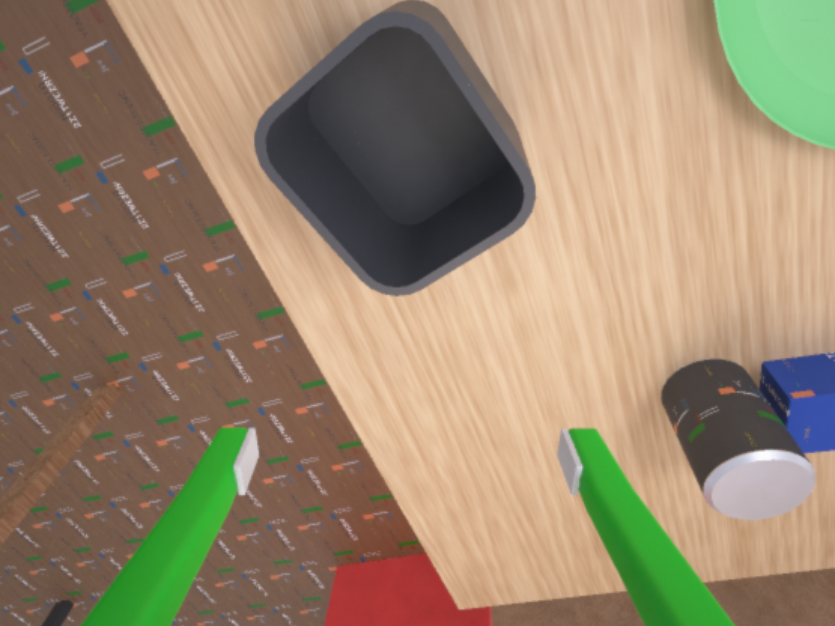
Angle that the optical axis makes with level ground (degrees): 56
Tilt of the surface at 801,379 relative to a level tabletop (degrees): 90
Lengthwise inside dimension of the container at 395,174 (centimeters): 12.2
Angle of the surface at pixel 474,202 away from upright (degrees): 0
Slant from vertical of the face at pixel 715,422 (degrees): 0
